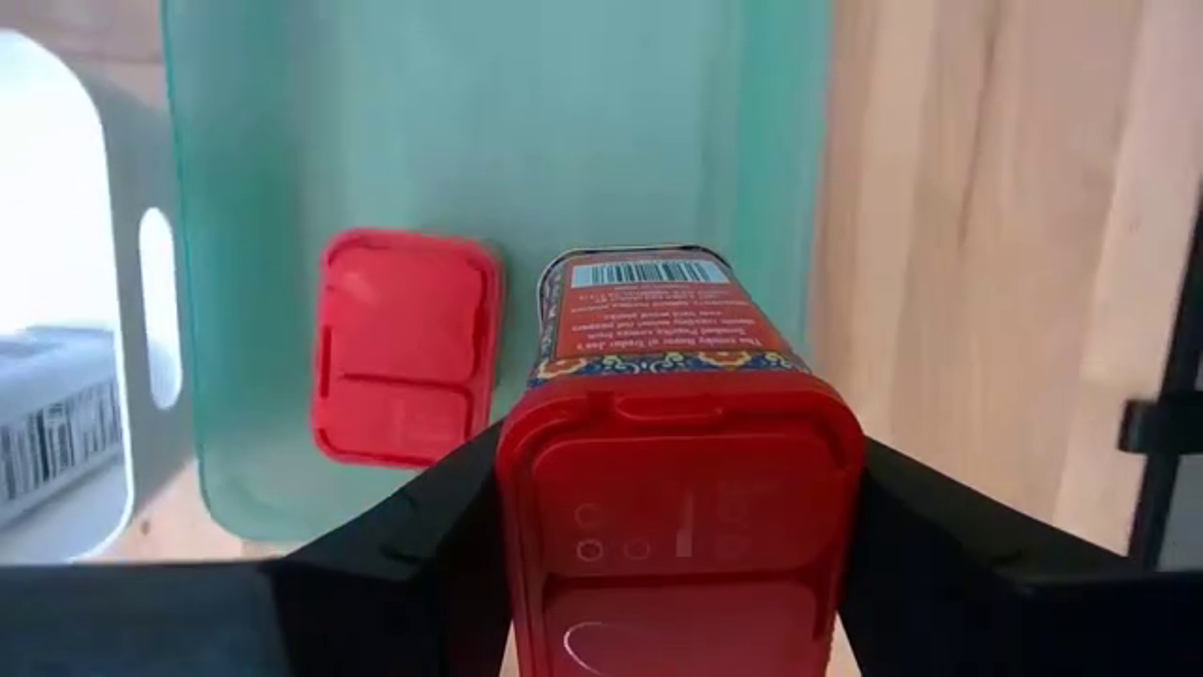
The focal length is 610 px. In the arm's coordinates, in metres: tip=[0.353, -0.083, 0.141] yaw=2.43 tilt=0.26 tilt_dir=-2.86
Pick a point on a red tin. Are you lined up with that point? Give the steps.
Red tin: at (670, 469)
Where the gripper would land: (662, 450)
Gap right in the image ≈ -0.007 m
Gap up in the image ≈ 0.008 m (measured in the arm's xy plane; from this camera angle, the point appears below the landing spot)
Image right, in the arm's axes = (cos(yaw), sin(yaw)) = (cos(2.43), sin(2.43)) = (-0.757, 0.653)
Image up, in the arm's axes = (-sin(yaw), cos(yaw)) = (-0.653, -0.757)
Move = gap right × image right + gap up × image up = -0.007 × (-0.757, 0.653) + 0.008 × (-0.653, -0.757) = (0.000, -0.011) m
Target = tip + move = (0.353, -0.083) + (0.000, -0.011) = (0.353, -0.094) m
Distance to move = √(0.000² + (-0.011)²) = 0.011 m
Lined up (within 0.02 m)? 0.011 < 0.02, so yes
